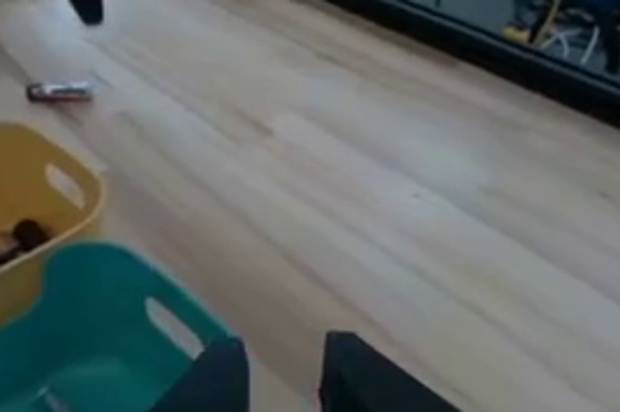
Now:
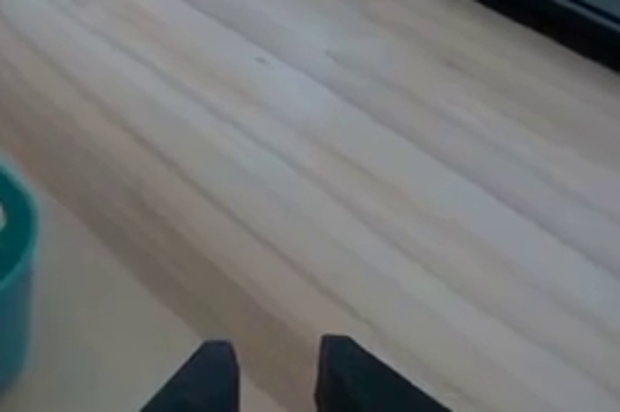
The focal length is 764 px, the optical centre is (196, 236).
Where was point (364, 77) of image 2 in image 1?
[518, 209]
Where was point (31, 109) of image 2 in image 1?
[204, 245]
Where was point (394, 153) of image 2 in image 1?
[556, 286]
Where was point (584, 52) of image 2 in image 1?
out of view
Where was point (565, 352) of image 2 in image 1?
out of view
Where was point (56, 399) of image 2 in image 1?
out of view
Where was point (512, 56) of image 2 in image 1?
out of view
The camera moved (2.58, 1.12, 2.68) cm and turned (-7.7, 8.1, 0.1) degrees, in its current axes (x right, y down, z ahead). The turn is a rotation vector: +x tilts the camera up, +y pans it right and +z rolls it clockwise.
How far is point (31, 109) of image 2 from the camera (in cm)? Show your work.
In image 1: (204, 245)
Lens distortion: small
Without the rotation = (204, 245) rotated by (7.7, -8.1, -0.1) degrees = (95, 141)
Parallax in x = 95 − 31 = 64 px
Pixels from centre = 95 − 196 = -101 px
Depth = (focal length × move right − pixels from centre × move ahead) ÷ parallax = (764 × 2.58 − (-101) × 2.68) ÷ 64 = (1971.12 − (-270.68)) ÷ 64 = 2241.8 ÷ 64 = 35.0 cm
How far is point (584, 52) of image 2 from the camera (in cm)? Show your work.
In image 1: out of view, so can't triangulate
Depth by eye ≈ 39.7 cm
